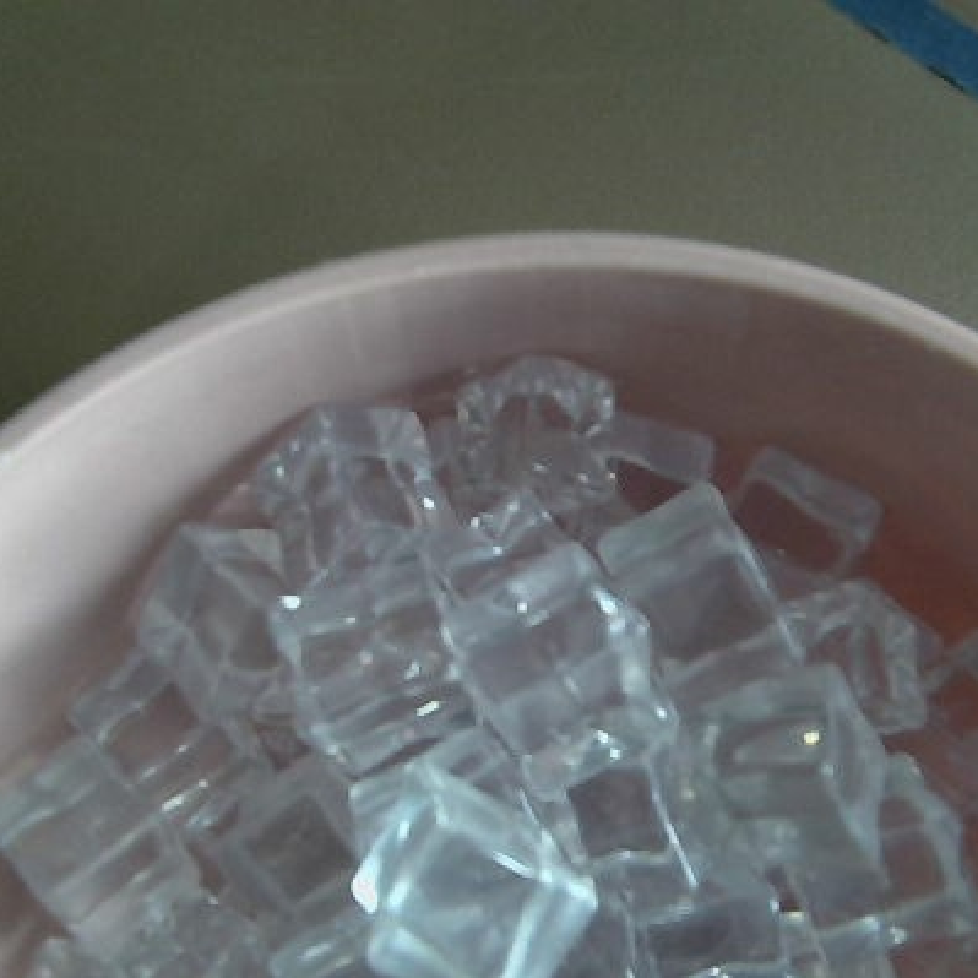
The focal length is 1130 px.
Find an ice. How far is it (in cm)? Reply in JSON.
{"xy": [479, 908], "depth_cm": 13.6}
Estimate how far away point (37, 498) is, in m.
0.14
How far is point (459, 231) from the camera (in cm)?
21.5
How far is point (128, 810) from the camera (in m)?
0.17
